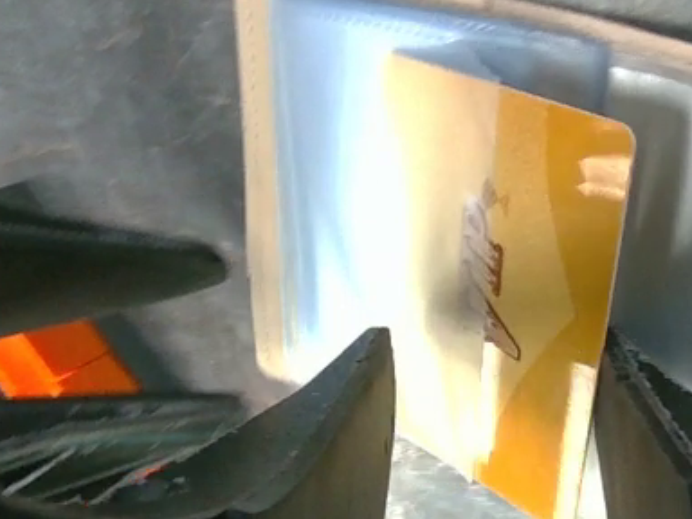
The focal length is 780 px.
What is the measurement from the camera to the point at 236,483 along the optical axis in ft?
0.263

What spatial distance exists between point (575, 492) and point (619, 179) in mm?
64

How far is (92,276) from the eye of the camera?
0.193 meters

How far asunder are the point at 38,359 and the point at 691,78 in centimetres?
20.2

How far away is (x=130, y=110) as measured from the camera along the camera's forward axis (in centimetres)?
22.1

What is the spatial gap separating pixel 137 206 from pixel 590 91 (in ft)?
0.482

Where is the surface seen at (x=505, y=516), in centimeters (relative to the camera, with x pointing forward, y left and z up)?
(18.6, -3.9, -6.3)

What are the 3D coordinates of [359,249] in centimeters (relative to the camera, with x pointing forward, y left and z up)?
(17.3, -0.4, 0.2)

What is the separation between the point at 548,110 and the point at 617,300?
42 millimetres

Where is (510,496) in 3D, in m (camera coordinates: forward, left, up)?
(0.157, -0.034, -0.049)

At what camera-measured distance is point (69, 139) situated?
0.246 meters

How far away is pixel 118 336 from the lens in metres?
0.263

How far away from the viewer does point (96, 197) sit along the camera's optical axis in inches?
9.77

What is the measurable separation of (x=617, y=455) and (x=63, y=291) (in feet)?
0.445

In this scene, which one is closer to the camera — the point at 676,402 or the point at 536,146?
the point at 676,402

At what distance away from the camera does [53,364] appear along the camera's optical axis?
248mm

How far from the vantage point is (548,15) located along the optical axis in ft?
0.430

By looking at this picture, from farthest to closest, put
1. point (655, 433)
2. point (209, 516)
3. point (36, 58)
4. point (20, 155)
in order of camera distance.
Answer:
point (20, 155) → point (36, 58) → point (655, 433) → point (209, 516)

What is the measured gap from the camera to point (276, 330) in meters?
0.212

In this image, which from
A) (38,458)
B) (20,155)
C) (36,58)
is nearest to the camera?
(38,458)

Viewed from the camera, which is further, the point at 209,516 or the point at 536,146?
the point at 536,146

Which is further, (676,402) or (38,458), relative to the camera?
(38,458)

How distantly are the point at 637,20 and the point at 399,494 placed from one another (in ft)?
0.457
